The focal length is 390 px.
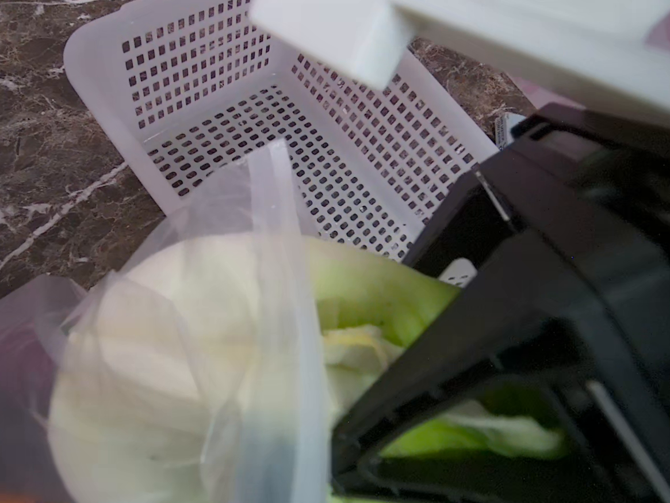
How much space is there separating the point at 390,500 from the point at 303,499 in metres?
0.043

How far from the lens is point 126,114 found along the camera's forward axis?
0.983ft

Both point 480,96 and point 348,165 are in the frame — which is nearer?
point 348,165

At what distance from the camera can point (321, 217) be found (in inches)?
15.36

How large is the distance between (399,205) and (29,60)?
1.282 feet

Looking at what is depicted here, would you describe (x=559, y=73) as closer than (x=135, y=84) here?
Yes

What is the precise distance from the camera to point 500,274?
0.082m

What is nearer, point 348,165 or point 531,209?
point 531,209

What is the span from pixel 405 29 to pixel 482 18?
0.013 m

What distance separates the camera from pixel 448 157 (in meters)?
0.383

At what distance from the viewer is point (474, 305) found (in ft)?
0.271

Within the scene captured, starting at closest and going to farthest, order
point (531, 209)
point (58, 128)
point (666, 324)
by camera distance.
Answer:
point (666, 324)
point (531, 209)
point (58, 128)

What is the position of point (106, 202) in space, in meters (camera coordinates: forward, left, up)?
(0.307, 0.200, 0.039)

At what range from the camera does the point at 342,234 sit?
1.284 ft

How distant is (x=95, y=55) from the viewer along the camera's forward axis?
0.246m

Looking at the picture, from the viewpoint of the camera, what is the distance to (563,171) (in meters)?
0.094

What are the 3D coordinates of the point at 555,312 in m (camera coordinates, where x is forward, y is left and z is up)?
(0.067, -0.033, -0.009)

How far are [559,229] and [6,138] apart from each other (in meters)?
0.396

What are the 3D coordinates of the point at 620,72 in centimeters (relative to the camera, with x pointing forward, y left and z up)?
(6.8, -4.3, 2.6)

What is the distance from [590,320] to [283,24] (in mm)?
68

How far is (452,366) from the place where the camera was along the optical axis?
0.081 metres

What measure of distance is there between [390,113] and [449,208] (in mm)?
267

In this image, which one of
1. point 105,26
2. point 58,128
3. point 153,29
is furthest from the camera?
point 58,128
